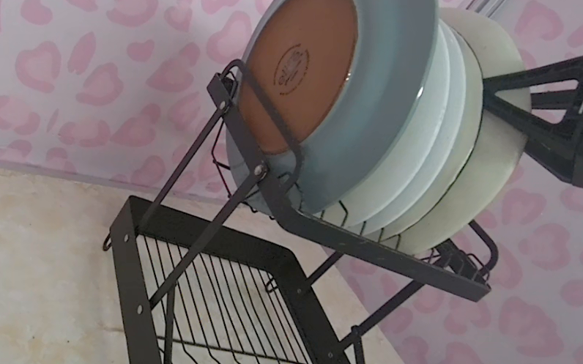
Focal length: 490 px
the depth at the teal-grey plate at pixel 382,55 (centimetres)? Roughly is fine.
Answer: 36 centimetres
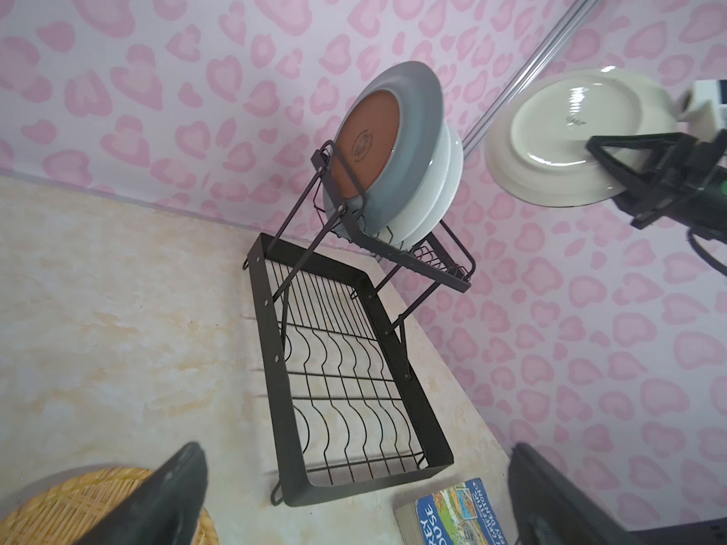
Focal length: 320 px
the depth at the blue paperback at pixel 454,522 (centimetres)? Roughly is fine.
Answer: 47 centimetres
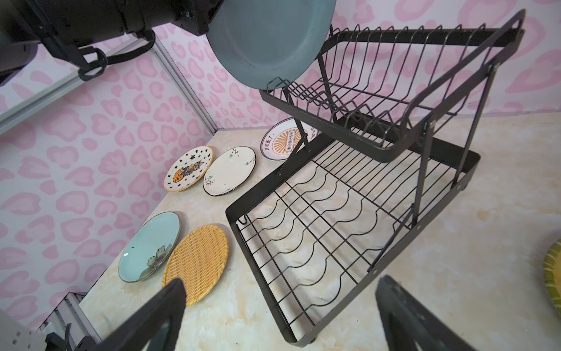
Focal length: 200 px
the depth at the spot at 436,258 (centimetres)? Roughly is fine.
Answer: 31 centimetres
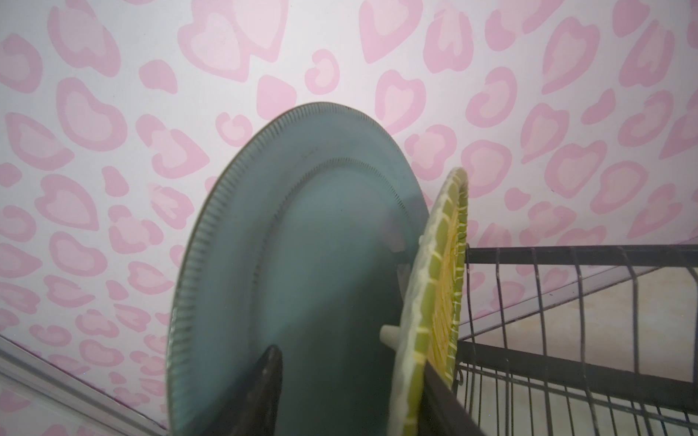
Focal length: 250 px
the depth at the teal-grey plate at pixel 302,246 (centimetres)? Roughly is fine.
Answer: 12 centimetres
